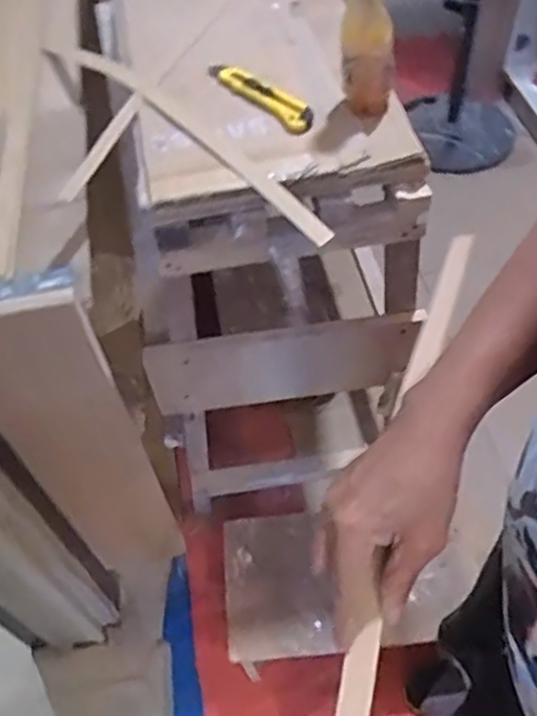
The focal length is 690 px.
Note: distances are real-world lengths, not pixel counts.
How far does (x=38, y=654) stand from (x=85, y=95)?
94.0 centimetres

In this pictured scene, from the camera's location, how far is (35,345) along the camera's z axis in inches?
38.96

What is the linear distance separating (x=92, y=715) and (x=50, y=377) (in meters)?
0.618

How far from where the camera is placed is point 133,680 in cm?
128.7

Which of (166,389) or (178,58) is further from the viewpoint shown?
(166,389)

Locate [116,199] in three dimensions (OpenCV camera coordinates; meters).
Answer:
(-0.245, -0.254, 1.100)

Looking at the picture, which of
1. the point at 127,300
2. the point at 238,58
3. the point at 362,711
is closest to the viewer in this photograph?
the point at 362,711

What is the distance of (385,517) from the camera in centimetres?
43.6

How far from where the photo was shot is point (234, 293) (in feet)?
4.861

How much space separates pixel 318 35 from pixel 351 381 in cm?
50.5

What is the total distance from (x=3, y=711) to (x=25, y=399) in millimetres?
656

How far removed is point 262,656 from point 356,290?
99.0cm

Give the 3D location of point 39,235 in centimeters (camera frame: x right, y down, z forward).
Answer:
(-29.1, -15.6, 87.6)

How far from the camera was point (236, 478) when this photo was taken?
4.335ft

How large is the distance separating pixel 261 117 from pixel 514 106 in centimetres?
162.8

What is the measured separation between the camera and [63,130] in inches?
37.68

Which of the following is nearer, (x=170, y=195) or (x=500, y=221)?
(x=170, y=195)

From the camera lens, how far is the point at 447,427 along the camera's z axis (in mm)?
445

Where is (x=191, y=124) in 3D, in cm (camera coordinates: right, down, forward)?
(-9.1, -27.7, 80.6)

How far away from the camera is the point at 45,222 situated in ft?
2.866

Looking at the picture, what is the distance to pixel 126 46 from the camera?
0.918 meters

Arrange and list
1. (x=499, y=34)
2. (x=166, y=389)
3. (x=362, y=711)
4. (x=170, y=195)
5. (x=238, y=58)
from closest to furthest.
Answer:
1. (x=362, y=711)
2. (x=170, y=195)
3. (x=238, y=58)
4. (x=166, y=389)
5. (x=499, y=34)

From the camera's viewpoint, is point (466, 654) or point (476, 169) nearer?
point (466, 654)
